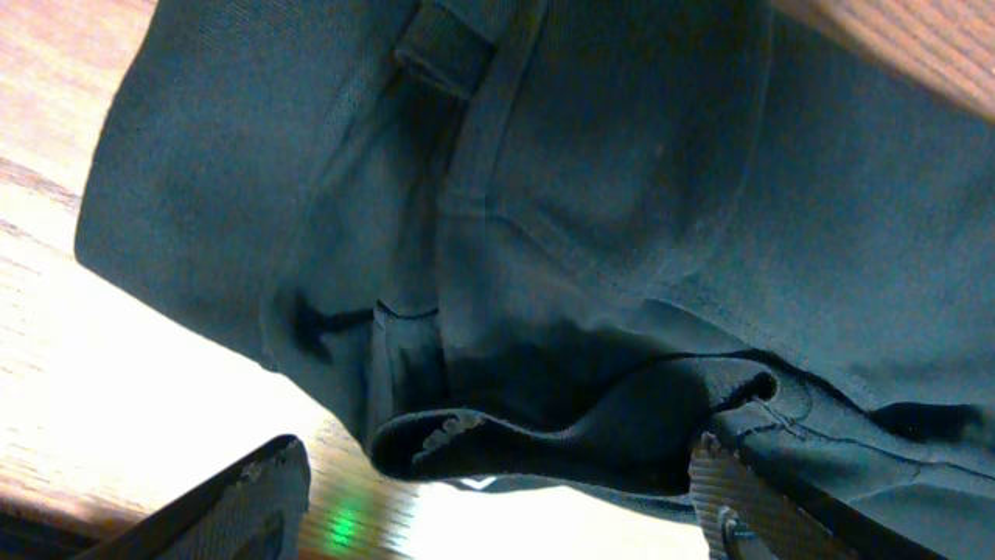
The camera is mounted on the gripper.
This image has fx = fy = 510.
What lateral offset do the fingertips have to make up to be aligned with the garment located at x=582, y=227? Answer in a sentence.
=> The left/right displacement of the garment located at x=582, y=227 relative to the tool tip is 27 mm to the right.
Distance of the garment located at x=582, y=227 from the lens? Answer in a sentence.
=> The camera is separated from the garment located at x=582, y=227 by 161 mm.
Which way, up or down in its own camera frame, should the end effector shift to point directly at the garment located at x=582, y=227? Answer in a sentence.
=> Going by the hand-eye camera, the hand must shift toward the garment located at x=582, y=227 up.
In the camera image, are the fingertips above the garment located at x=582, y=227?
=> No.
